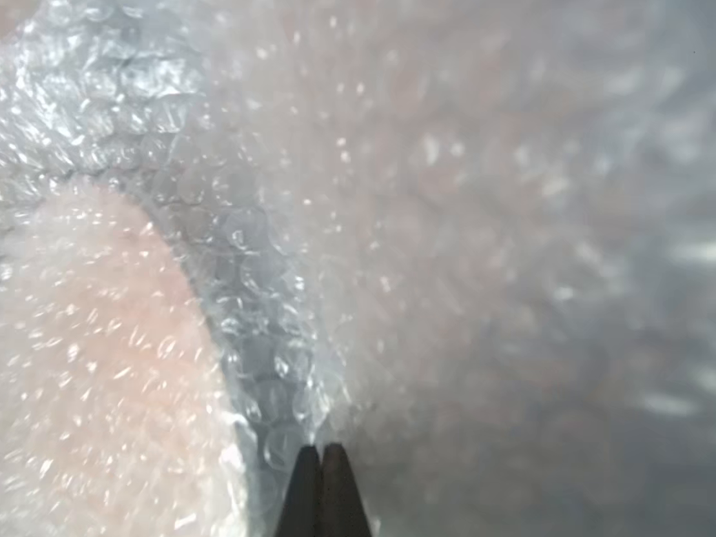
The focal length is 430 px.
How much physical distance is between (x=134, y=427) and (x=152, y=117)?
8.8cm

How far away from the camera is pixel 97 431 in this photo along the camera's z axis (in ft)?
0.460

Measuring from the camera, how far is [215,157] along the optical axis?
0.362ft

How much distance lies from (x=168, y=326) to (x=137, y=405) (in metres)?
0.027

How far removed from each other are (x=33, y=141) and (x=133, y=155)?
1.83 inches

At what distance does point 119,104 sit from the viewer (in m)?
0.118

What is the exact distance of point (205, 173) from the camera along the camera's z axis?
0.369 ft

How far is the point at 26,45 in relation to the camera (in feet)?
0.417

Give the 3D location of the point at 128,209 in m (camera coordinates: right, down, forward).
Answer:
(-0.070, -0.017, 0.126)

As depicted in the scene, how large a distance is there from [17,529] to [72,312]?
0.090 metres

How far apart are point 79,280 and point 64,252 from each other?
11 mm

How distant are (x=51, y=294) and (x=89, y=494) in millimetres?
63

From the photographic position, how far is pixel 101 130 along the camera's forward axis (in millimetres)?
123

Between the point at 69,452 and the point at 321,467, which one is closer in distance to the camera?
the point at 321,467

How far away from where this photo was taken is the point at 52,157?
0.134 m

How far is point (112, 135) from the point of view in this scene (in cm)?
12.2

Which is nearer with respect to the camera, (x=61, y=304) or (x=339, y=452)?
(x=339, y=452)

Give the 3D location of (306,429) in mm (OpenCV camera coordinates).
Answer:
(-14, 40, 120)

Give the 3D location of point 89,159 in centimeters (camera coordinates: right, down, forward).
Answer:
(-8.5, -3.2, 12.9)

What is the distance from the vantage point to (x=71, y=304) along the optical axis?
0.141 metres
